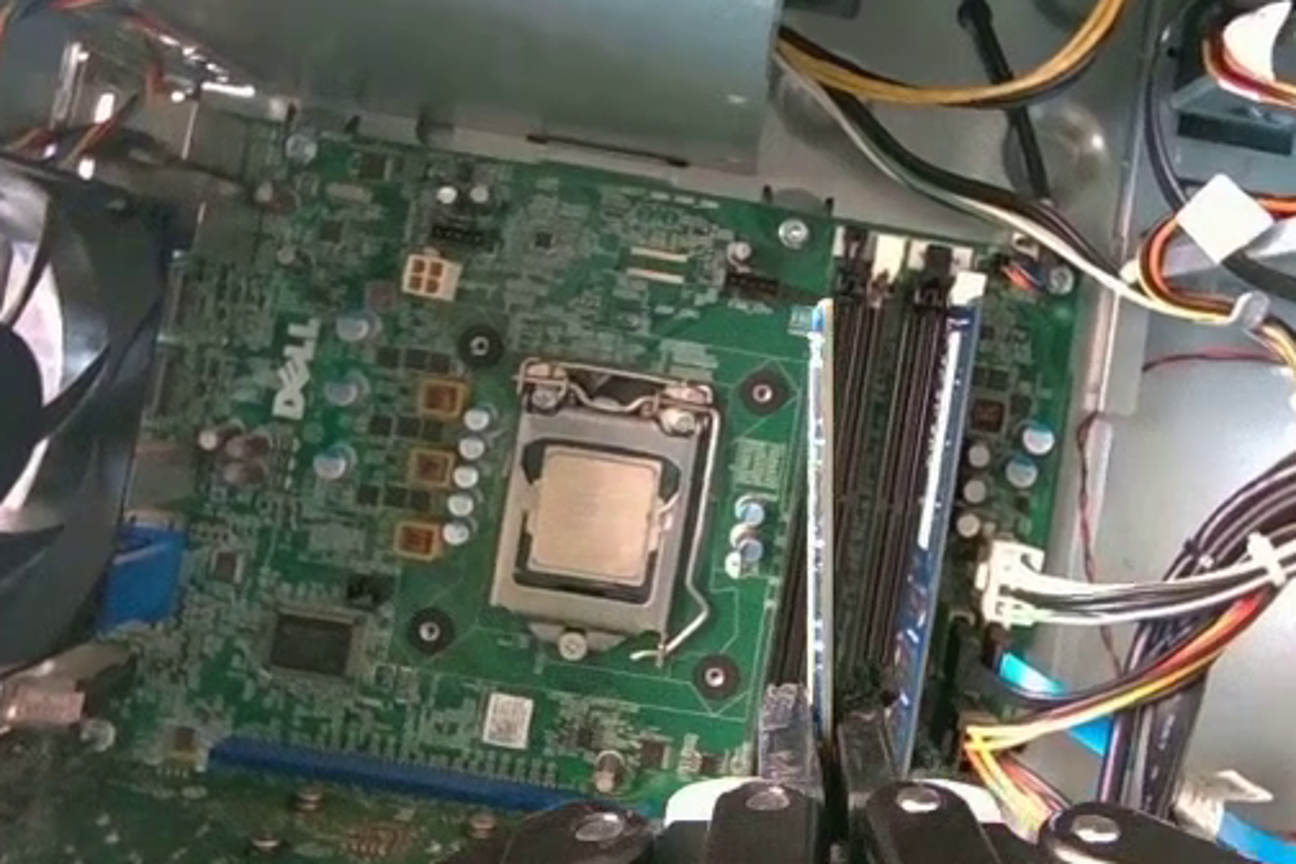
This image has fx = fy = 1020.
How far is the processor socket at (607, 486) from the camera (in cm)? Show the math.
True span ≈ 6.7 cm
Endpoints: (586, 634), (623, 375)
Span in the image = √((623 − 586)² + (634 − 375)²) = 262 px
Distance from the camera = focal length × true span ÷ span in the image = 1020 × 6.7 ÷ 262 = 26.1 cm
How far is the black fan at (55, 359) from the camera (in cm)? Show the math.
True span ≈ 9.3 cm
Endpoints: (55, 173), (55, 651)
Span in the image = 651 − 173 = 478 px
Distance from the camera = focal length × true span ÷ span in the image = 1020 × 9.3 ÷ 478 = 19.8 cm
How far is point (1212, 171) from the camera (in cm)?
28.3
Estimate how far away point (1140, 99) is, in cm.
28.6
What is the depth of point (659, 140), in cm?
25.8
